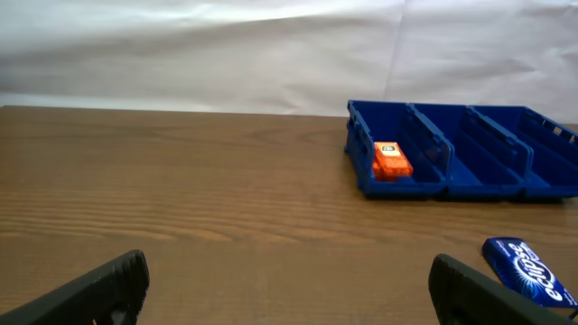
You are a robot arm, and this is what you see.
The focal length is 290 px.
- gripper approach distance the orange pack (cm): 27.3
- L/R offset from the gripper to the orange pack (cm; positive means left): -12.4
